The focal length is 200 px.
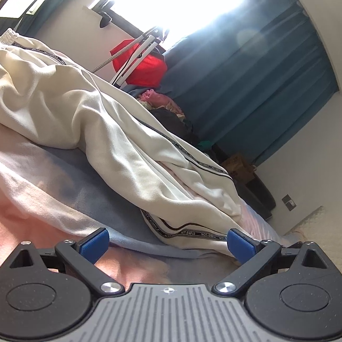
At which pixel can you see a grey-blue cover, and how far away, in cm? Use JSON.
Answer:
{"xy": [94, 184], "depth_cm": 26.2}

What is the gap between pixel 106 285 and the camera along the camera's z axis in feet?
0.19

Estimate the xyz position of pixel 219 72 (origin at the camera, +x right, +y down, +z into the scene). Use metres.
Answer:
(0.424, -0.871, 1.544)

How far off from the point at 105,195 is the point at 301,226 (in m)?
1.66

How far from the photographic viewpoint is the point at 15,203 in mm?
139

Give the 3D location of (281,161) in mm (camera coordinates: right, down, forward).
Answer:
(1250, -119, 1968)

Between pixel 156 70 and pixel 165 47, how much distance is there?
425 millimetres

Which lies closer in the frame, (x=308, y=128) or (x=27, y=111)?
(x=27, y=111)

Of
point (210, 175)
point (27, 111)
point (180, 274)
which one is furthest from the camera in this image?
point (210, 175)

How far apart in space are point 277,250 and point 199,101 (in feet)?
5.74

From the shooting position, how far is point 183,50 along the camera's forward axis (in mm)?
1379

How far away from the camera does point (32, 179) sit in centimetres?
18.4

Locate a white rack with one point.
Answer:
[132, 67]

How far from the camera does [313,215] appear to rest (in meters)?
1.32

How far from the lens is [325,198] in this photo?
4.442 feet

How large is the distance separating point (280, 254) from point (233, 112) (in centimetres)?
188.9

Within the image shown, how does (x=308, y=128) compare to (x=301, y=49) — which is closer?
(x=301, y=49)

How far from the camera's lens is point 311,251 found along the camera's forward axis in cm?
7.4

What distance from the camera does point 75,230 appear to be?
183 millimetres
